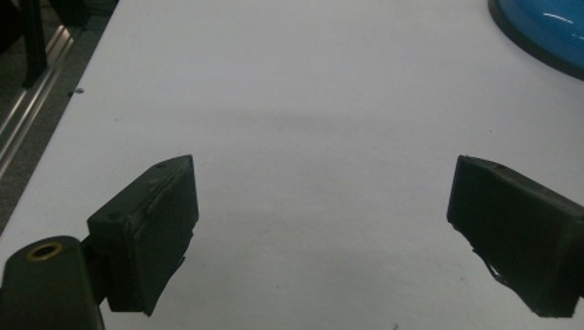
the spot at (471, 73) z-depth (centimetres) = 19.6
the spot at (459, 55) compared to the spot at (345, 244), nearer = spot at (345, 244)
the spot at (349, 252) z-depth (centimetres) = 12.4
